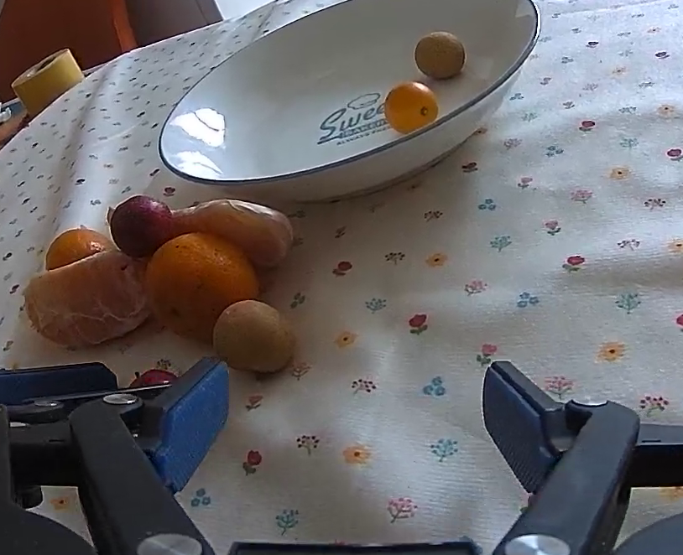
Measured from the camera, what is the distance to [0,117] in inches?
28.01

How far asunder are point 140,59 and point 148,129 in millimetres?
243

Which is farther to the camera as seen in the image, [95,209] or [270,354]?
[95,209]

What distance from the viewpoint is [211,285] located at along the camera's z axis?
222mm

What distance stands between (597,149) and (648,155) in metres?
0.023

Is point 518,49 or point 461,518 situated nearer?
point 461,518

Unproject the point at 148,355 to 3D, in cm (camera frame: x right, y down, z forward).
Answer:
(-7.9, 3.3, 24.9)

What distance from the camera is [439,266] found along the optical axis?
22.9 centimetres

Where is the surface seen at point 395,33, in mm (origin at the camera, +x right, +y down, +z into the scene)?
(33, -149, 362)

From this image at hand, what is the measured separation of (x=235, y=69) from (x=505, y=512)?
31.3 centimetres

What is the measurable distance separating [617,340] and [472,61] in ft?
0.632

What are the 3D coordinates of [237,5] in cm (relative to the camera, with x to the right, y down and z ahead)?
(-20.1, -51.1, 109.4)

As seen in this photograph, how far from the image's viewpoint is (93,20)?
1113mm

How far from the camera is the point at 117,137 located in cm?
45.4

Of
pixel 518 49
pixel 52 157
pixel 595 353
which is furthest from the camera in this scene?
pixel 52 157

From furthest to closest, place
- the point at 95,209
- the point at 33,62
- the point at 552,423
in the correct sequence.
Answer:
the point at 33,62
the point at 95,209
the point at 552,423

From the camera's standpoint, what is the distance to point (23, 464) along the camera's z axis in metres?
0.083

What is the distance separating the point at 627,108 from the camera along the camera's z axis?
0.825 ft

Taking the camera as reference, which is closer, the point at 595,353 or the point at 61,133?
the point at 595,353

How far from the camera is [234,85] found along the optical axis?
369mm

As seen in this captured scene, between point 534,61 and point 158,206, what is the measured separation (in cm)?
21.4

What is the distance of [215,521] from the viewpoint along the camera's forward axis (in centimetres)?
18.0

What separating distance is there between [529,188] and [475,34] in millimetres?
124
